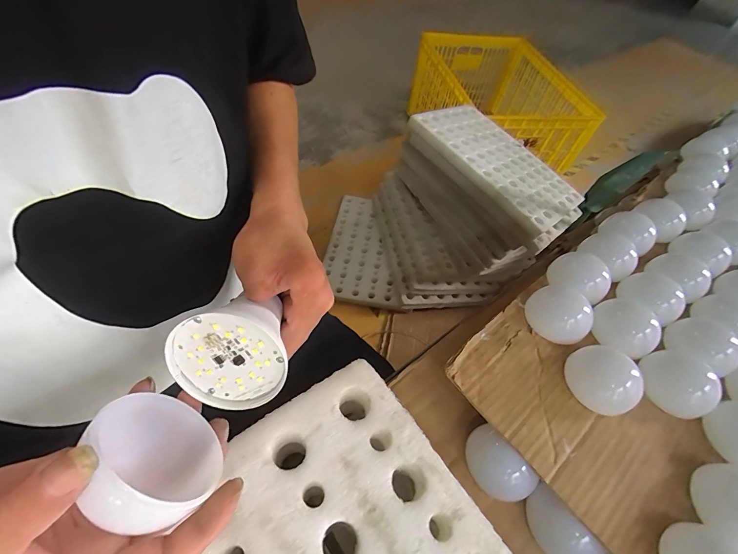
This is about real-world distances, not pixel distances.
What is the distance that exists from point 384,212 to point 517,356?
46.51 inches

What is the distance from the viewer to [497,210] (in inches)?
41.56

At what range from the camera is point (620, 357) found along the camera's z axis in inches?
13.76

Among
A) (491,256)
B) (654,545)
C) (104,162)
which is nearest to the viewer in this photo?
(104,162)

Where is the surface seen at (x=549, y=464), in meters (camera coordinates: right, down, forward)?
(0.158, 0.164, 0.306)

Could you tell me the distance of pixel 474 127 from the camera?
1.330m

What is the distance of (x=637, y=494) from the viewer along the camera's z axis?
0.990 feet

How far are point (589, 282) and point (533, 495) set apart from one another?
0.237 metres

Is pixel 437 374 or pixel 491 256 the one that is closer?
pixel 437 374

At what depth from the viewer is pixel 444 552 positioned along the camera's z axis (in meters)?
0.242

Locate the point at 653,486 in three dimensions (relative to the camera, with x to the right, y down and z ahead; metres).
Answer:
(0.250, 0.184, 0.307)

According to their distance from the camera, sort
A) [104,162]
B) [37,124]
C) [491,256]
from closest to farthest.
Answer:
[37,124] → [104,162] → [491,256]

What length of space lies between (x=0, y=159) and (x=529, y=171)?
1319 mm

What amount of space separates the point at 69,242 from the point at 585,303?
0.444 meters

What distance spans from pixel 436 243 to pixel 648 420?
0.981 metres

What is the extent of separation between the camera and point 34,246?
0.186 m

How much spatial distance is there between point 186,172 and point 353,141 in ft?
6.276

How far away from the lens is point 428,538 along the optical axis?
0.803 ft

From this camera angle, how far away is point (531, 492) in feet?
1.031

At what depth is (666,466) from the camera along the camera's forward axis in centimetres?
32.0

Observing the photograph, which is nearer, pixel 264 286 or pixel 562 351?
pixel 264 286

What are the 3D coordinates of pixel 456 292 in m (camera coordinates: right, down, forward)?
(0.327, 0.059, 1.305)

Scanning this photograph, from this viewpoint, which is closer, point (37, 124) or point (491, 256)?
point (37, 124)
